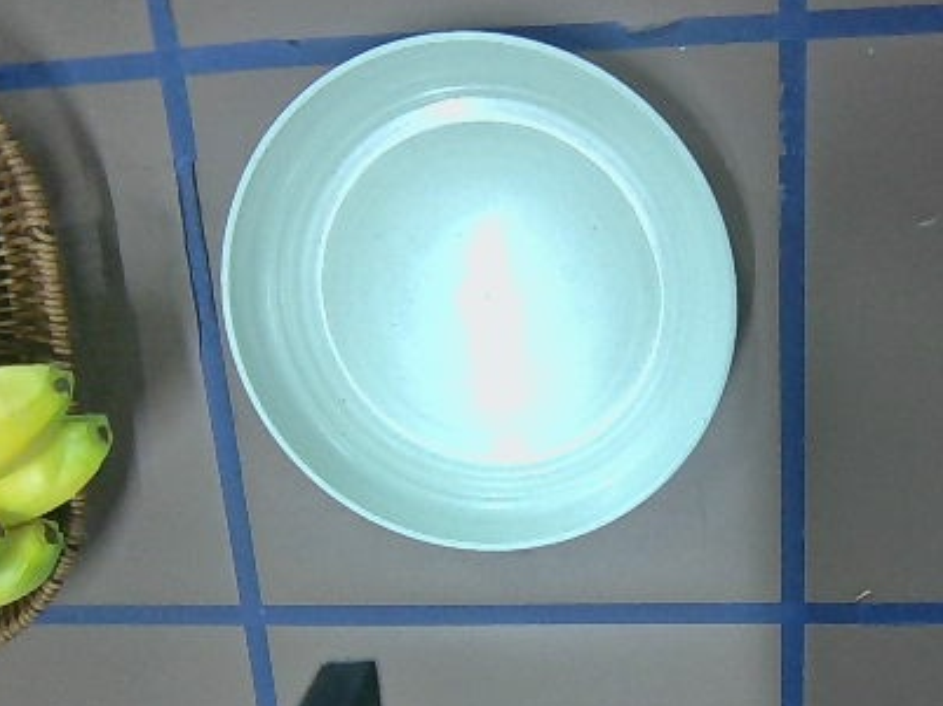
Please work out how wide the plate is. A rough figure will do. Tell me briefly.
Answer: 196 millimeters wide.
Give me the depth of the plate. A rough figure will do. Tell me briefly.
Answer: 432 millimeters from the camera.
